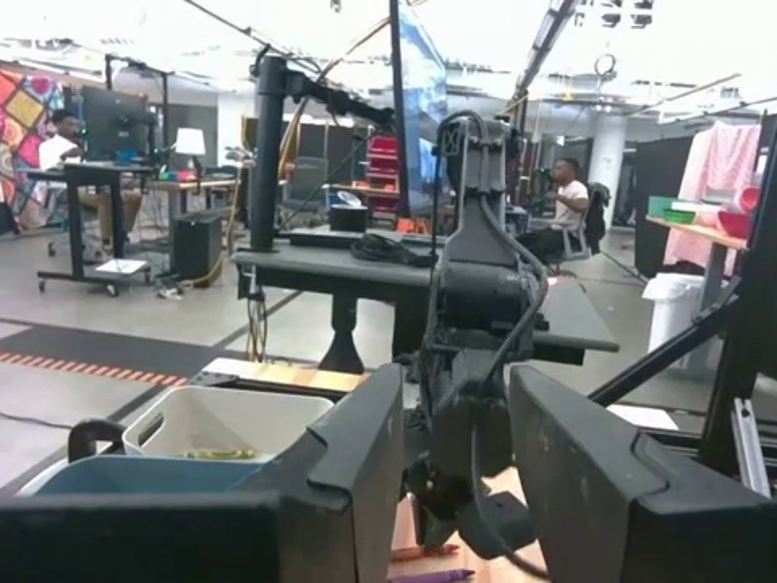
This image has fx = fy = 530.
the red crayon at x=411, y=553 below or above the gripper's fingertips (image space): below
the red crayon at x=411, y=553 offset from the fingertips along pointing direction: 289 millimeters
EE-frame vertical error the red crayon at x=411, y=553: 345 millimeters down
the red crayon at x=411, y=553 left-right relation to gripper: left
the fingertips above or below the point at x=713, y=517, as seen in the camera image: above
